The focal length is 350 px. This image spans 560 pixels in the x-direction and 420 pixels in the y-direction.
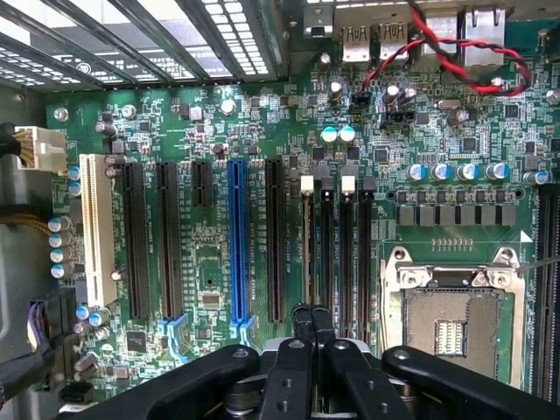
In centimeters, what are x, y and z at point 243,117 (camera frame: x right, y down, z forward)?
(-2.0, -5.3, 19.1)

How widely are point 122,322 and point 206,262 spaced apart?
66 mm

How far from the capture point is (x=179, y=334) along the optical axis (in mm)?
200

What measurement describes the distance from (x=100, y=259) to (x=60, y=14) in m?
0.122

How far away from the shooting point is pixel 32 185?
0.647ft

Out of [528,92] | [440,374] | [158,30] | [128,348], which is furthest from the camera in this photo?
[128,348]

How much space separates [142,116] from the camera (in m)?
0.196

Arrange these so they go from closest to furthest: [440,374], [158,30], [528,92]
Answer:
1. [440,374]
2. [158,30]
3. [528,92]

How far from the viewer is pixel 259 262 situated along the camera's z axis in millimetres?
197

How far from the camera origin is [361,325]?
19.0 centimetres

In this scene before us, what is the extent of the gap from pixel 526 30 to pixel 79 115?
24.1 cm

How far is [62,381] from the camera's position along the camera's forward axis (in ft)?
0.655

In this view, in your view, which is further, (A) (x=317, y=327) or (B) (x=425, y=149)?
(B) (x=425, y=149)

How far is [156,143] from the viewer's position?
197mm

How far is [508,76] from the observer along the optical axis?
17.6 centimetres

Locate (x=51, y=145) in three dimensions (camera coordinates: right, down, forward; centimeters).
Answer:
(-12.6, -3.8, 18.9)

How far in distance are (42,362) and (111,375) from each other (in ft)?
0.214

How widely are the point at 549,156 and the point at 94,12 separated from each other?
21.6cm

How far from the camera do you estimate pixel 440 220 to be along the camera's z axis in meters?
0.179

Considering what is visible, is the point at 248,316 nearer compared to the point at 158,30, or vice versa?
the point at 158,30

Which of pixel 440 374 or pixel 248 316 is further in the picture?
pixel 248 316

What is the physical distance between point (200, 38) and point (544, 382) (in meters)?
0.243

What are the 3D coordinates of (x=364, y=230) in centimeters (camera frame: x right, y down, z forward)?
(4.6, 0.9, 18.6)
